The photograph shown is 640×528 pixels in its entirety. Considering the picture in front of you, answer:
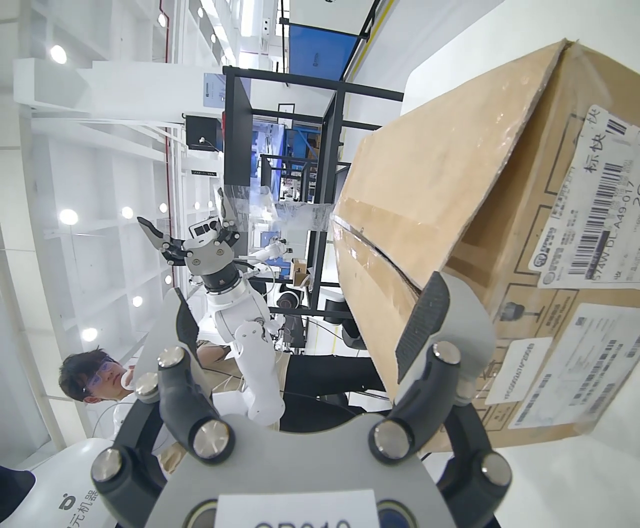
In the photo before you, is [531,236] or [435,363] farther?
[531,236]

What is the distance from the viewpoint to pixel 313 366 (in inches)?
37.35

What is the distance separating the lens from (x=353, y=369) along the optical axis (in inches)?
37.63

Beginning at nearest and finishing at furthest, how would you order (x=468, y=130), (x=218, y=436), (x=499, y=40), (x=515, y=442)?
(x=218, y=436), (x=468, y=130), (x=515, y=442), (x=499, y=40)

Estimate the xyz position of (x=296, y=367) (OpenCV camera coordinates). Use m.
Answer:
(-0.061, 0.411, 0.937)

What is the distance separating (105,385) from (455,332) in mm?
1214

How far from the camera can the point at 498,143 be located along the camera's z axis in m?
0.108

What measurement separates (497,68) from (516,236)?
0.089 m

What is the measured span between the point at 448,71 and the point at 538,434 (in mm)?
534

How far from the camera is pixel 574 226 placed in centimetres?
10.9

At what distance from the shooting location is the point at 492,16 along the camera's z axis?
0.985ft

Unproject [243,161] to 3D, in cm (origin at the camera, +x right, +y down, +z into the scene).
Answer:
(-26.3, -38.1, 91.6)

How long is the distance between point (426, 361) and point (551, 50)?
0.133 meters

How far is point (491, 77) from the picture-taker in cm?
11.8

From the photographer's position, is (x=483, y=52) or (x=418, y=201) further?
(x=483, y=52)

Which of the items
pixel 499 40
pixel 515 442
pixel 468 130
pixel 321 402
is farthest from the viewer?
pixel 321 402

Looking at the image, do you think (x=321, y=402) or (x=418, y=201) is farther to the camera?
(x=321, y=402)

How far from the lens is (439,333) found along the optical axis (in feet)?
0.242

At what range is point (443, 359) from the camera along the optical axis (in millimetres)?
68

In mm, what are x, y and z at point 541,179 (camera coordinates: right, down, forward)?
(102, -37, 100)

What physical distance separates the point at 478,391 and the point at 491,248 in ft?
0.301

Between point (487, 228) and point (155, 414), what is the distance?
163 millimetres

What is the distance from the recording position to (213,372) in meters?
0.934
